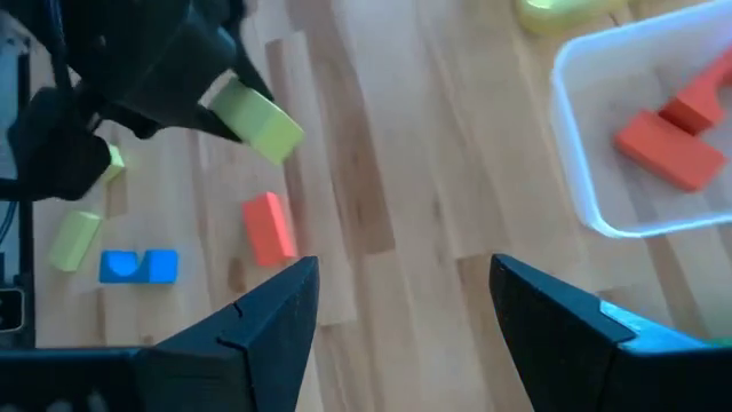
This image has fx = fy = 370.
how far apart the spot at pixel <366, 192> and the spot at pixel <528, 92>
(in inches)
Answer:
6.3 inches
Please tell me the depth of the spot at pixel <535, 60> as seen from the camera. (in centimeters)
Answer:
30.7 centimeters
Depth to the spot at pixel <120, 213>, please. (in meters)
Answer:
0.389 meters
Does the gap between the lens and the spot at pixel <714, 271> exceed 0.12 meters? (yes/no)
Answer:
yes
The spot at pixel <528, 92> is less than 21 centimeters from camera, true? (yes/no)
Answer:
no
